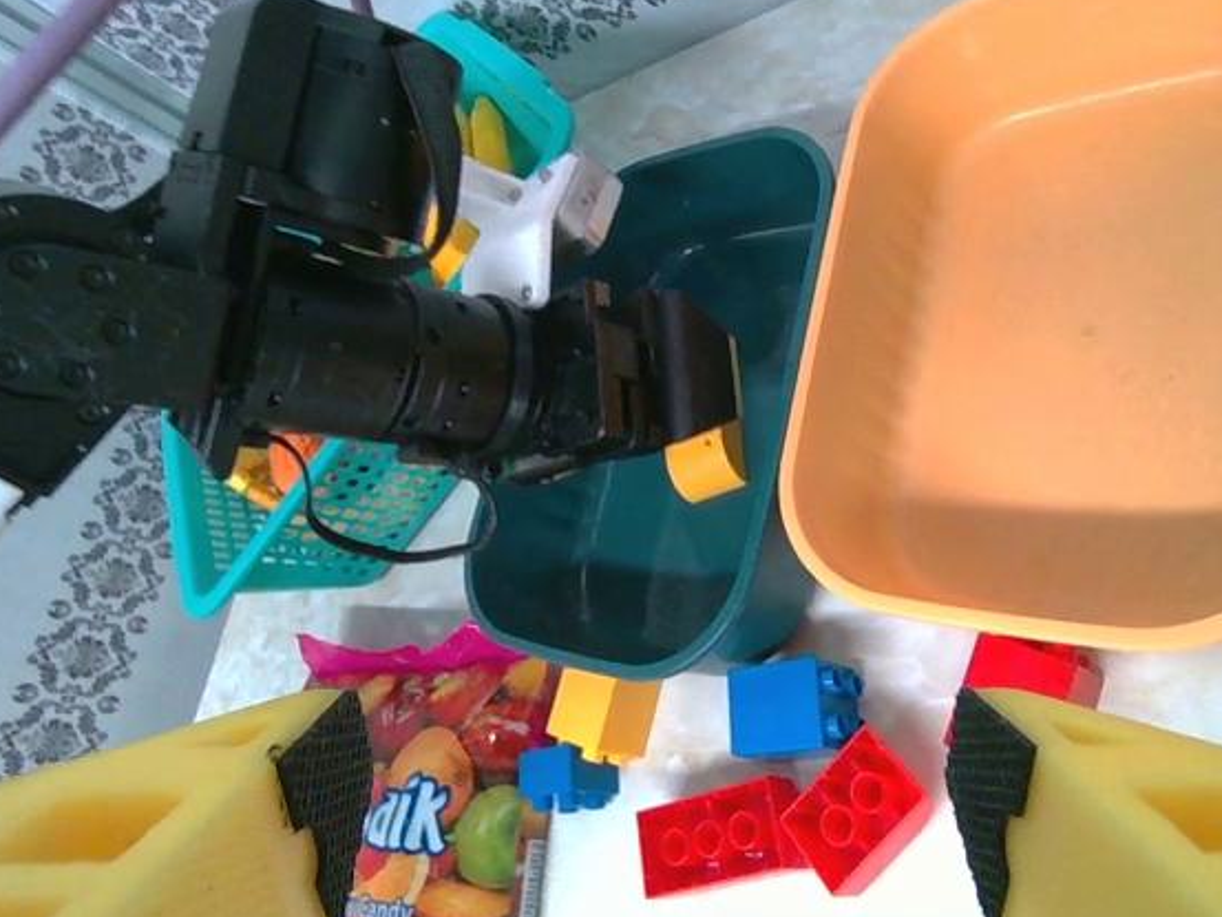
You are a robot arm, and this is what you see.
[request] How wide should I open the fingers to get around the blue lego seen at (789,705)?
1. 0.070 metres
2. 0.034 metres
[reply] 2. 0.034 metres
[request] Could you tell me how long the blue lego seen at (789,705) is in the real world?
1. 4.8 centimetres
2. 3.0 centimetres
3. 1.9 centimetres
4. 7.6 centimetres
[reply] 1. 4.8 centimetres
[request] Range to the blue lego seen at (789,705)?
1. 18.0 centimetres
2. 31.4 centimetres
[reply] 2. 31.4 centimetres
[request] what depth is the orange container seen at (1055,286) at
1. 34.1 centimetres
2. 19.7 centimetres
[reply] 1. 34.1 centimetres
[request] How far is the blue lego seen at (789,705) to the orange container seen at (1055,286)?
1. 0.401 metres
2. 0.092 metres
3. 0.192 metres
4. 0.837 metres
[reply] 3. 0.192 metres
